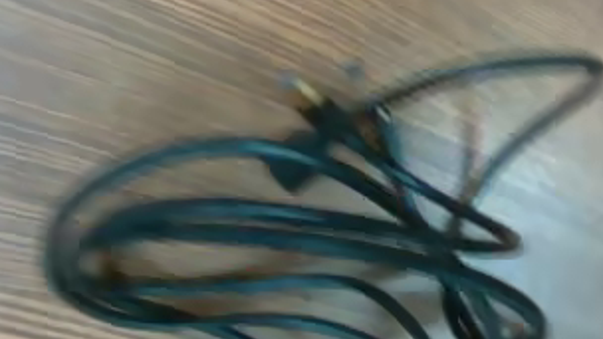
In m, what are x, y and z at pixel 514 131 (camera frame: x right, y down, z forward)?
(0.105, -0.018, 0.307)

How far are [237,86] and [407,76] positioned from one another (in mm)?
76

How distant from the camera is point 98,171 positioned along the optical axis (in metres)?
0.247

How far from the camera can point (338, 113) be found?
273mm

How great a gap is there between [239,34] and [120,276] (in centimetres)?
10.5

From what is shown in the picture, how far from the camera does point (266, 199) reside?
0.891 feet

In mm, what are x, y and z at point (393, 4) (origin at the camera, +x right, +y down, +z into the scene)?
(40, -70, 270)

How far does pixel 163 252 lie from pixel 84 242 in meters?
0.030

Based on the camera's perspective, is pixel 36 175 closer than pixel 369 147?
Yes

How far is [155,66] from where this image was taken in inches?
9.64

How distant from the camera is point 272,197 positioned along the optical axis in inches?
10.73

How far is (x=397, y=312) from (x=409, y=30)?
13.3 cm

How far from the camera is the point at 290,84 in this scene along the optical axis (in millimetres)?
264

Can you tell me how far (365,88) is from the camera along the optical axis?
0.902 ft

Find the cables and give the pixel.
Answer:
(324, 244)

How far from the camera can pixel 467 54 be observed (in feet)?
0.944

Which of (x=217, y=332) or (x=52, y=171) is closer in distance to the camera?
(x=52, y=171)

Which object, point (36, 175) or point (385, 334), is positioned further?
point (385, 334)
